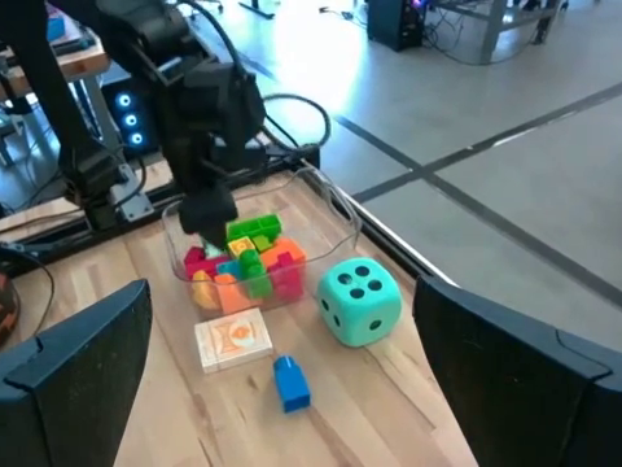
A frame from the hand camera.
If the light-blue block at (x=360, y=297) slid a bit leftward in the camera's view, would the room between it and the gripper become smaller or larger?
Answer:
Smaller
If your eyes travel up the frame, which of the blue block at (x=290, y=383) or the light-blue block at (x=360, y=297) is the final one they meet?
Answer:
The light-blue block
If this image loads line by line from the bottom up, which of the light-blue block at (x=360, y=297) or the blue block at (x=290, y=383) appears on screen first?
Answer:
The blue block
